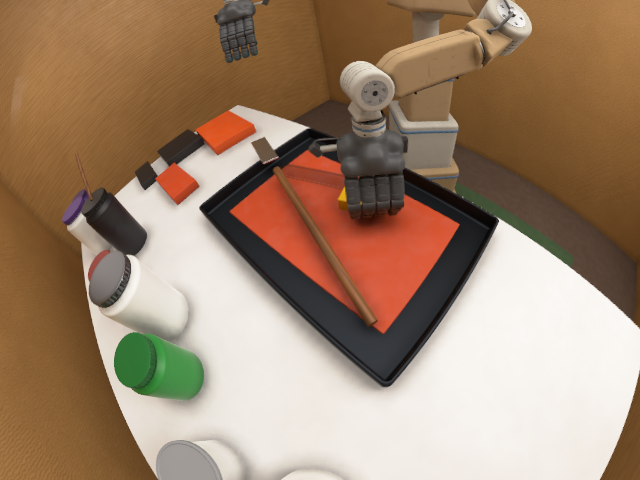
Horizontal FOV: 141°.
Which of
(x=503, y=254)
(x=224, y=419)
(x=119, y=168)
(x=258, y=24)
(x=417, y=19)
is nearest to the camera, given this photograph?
(x=224, y=419)

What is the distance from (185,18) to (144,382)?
81.48 inches

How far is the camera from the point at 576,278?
1.341 feet

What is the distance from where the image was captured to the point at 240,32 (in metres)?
0.592

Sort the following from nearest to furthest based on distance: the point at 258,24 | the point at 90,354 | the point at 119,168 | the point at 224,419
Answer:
the point at 224,419, the point at 90,354, the point at 119,168, the point at 258,24

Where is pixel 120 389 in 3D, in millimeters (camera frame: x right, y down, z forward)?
(-495, 371, 432)

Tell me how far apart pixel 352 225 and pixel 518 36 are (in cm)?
53.5

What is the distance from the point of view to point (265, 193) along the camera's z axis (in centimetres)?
69.1

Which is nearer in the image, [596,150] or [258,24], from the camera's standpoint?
[596,150]

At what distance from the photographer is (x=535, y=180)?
1.482 meters

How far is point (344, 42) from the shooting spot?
189.1 centimetres

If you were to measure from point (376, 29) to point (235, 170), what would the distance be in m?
1.823

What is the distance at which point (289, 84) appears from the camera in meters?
2.146

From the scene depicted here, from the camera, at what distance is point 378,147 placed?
41.9 cm

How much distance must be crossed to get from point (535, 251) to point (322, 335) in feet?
1.763

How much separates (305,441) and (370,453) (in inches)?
4.50

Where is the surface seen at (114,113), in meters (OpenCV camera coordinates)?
(-1.391, -0.857, 1.218)

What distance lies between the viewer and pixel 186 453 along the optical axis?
269 millimetres

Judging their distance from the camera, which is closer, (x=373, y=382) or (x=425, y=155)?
(x=373, y=382)

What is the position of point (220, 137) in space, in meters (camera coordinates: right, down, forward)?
(-0.383, -0.395, 0.896)

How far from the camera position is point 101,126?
1192 mm

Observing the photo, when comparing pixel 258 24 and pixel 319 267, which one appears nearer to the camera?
pixel 319 267

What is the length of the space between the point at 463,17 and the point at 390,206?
169.1 centimetres
